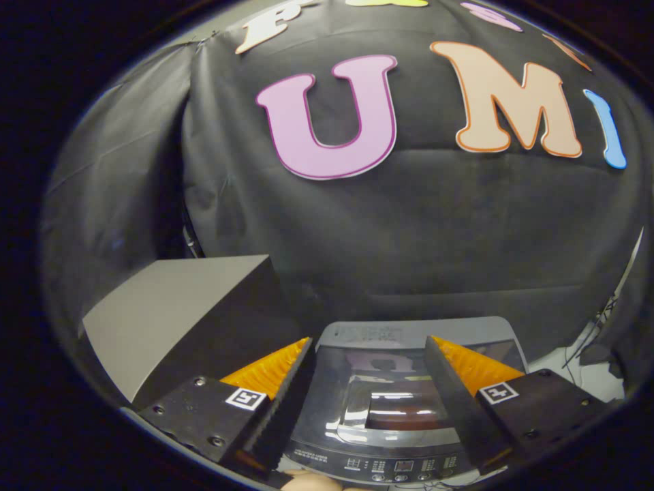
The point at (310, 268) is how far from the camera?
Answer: around 49.6 cm
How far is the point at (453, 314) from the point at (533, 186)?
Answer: around 36.0 cm
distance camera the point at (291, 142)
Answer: around 38.4 cm
